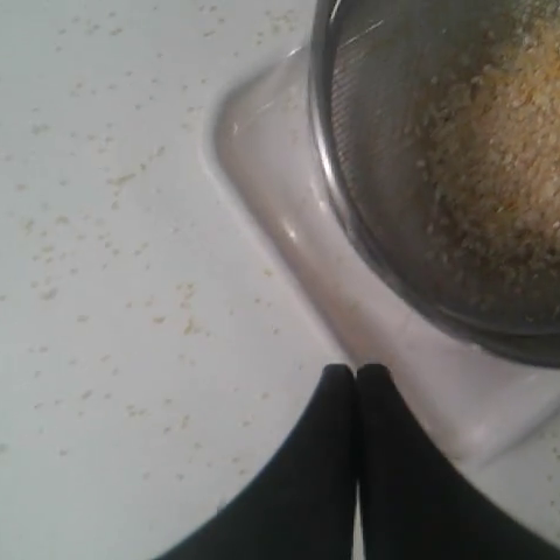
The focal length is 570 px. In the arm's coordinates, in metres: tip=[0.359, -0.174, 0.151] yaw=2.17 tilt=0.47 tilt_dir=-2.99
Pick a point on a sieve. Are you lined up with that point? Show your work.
Sieve: at (379, 51)
Going straight down, the gripper lands at: (284, 344)
Offset right in the picture ~ 0.039 m
Offset up in the picture ~ 0.126 m
Picture right, in the arm's axes = (cos(yaw), sin(yaw)) = (cos(2.17), sin(2.17)) = (-0.564, 0.826)
Picture up, in the arm's axes = (-sin(yaw), cos(yaw)) = (-0.826, -0.564)
Move = offset right * picture right + offset up * picture up = 0.039 * (-0.564, 0.826) + 0.126 * (-0.826, -0.564) = (-0.126, -0.039) m
Target = tip + move = (0.359, -0.174) + (-0.126, -0.039) = (0.233, -0.213) m
Distance to move = sqrt((-0.126)**2 + (-0.039)**2) = 0.132 m
Lined up (within 0.02 m)? 0.132 >= 0.02, so no
